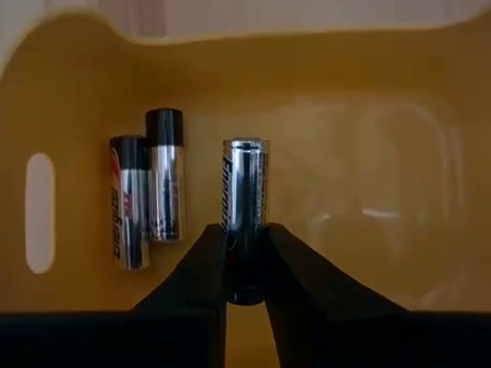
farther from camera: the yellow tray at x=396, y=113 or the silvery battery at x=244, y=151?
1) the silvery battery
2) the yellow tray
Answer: 2
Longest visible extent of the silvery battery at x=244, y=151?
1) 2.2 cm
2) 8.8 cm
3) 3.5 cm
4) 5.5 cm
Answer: 3
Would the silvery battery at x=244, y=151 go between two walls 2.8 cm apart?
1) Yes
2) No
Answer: 1
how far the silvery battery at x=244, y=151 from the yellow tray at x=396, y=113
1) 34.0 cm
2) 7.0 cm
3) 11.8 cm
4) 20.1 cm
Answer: 2
